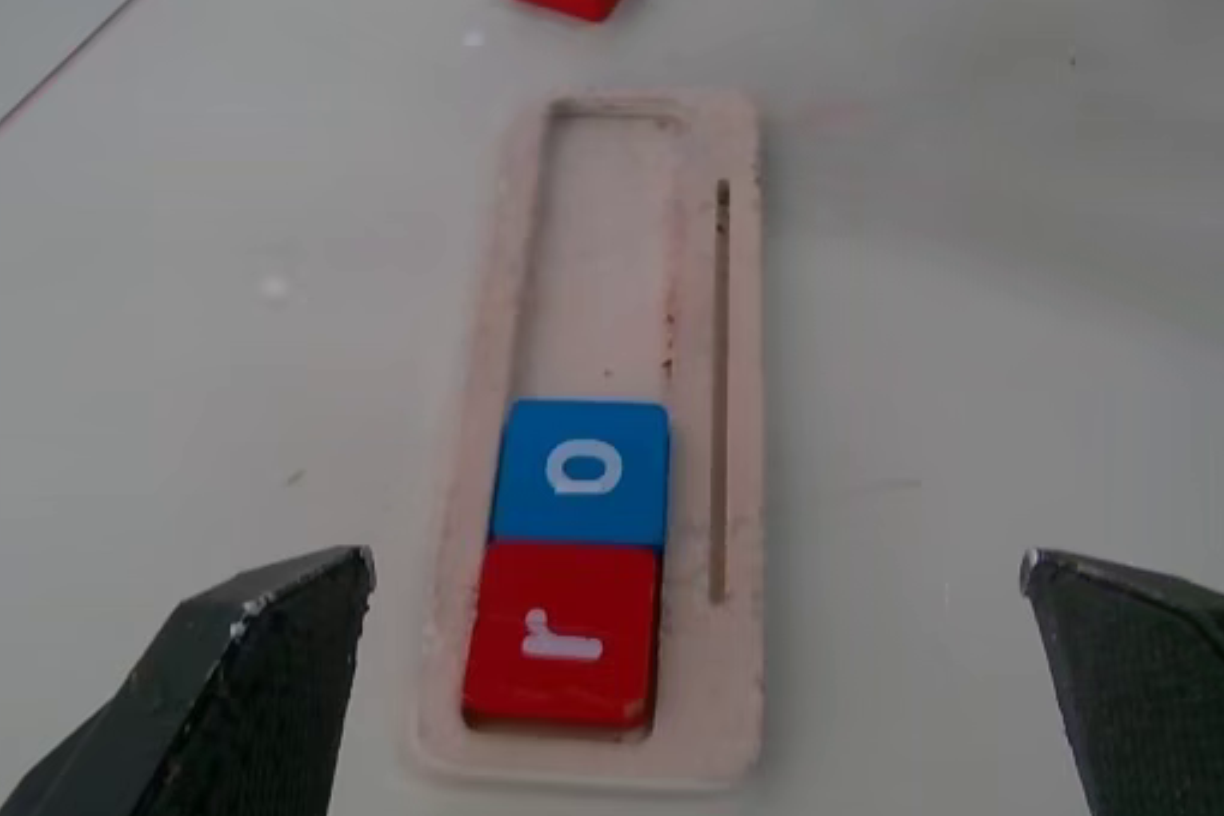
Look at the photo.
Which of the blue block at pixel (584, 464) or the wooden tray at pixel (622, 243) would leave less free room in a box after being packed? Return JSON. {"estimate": "the wooden tray"}
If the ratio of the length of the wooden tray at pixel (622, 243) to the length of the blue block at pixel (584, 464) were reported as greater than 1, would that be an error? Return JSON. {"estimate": "no"}
